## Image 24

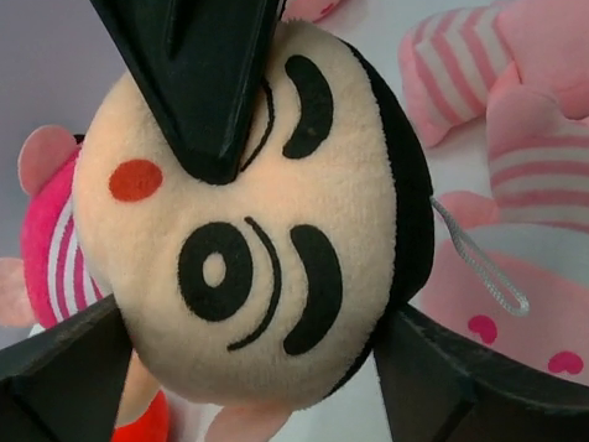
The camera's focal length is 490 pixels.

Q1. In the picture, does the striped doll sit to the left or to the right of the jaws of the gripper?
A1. left

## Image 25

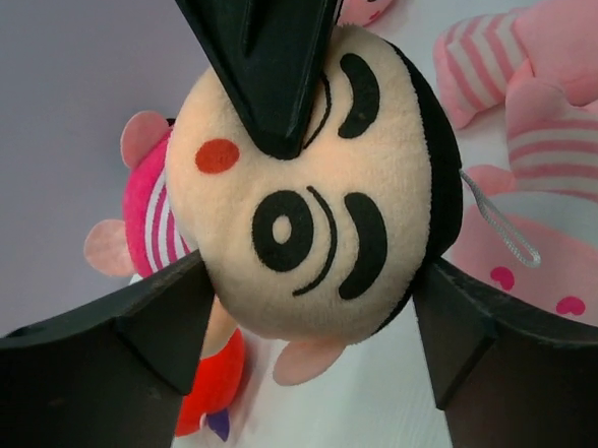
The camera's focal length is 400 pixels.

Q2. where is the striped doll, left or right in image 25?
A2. left

